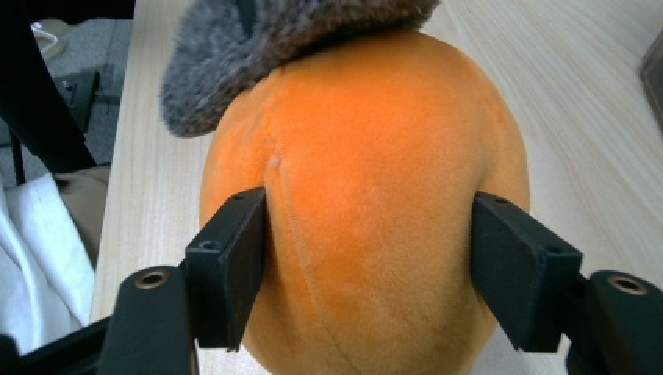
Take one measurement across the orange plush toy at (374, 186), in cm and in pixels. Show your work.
Real size ~ 9.8 cm
Endpoints: (202, 186), (527, 186)
Apparent size = 527 - 202 = 325 px
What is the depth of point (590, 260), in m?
0.168
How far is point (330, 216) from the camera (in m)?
0.076
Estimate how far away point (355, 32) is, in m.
0.093
